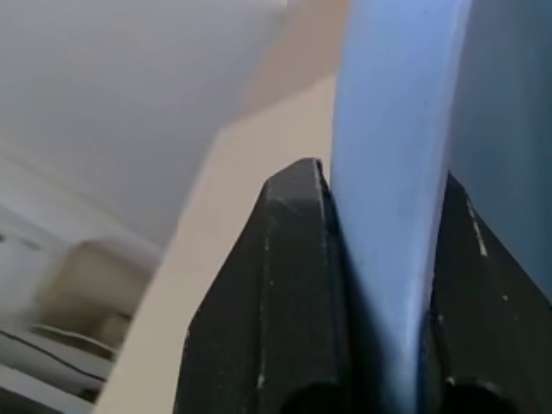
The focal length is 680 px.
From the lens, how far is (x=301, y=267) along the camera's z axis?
0.067m

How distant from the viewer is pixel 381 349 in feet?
0.214

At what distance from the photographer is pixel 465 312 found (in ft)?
0.204

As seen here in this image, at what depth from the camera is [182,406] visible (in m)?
0.060

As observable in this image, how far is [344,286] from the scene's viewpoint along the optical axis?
7.0 cm

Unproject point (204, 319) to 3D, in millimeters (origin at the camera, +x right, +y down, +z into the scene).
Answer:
(-7, 10, 65)

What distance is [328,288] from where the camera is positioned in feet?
0.214

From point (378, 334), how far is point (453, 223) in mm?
14

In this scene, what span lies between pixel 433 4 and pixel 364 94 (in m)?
0.012

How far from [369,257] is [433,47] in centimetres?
2.2

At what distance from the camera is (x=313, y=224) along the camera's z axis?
7.1cm

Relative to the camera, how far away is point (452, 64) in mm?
62

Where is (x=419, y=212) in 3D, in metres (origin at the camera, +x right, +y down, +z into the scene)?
(0.013, 0.000, 0.063)

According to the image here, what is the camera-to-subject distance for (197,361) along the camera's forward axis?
6.2 cm

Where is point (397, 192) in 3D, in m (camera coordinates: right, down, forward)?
(0.012, -0.001, 0.065)
